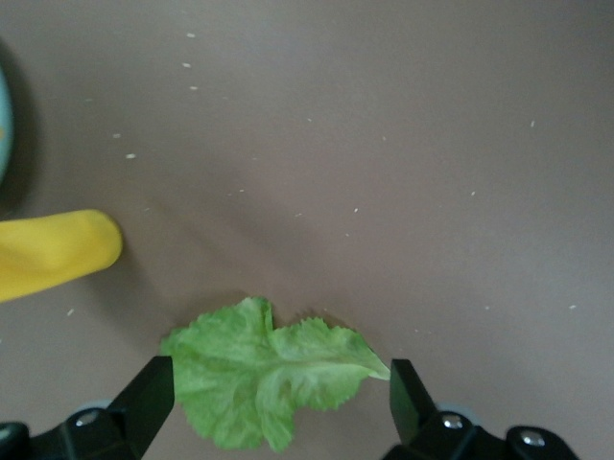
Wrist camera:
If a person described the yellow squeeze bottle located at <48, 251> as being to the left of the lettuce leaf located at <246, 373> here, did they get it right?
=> yes
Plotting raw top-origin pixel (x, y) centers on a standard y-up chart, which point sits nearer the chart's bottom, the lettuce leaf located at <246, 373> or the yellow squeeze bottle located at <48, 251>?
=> the yellow squeeze bottle
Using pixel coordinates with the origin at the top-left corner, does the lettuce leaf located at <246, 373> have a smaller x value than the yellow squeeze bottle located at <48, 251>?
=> no
